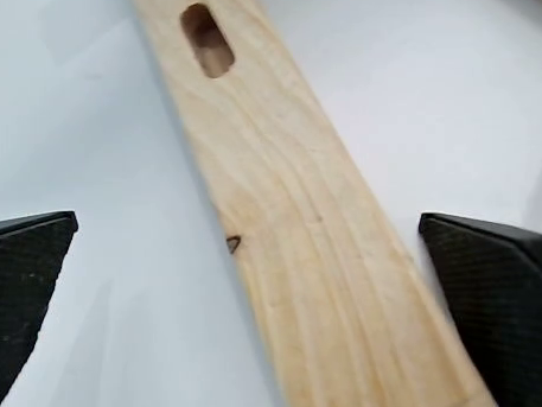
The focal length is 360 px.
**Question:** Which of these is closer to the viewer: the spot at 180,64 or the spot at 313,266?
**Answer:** the spot at 313,266

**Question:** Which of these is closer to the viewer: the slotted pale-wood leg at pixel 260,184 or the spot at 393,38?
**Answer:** the slotted pale-wood leg at pixel 260,184

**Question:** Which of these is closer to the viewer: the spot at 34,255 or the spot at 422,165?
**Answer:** the spot at 34,255

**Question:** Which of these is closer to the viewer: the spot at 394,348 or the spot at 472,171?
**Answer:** the spot at 394,348

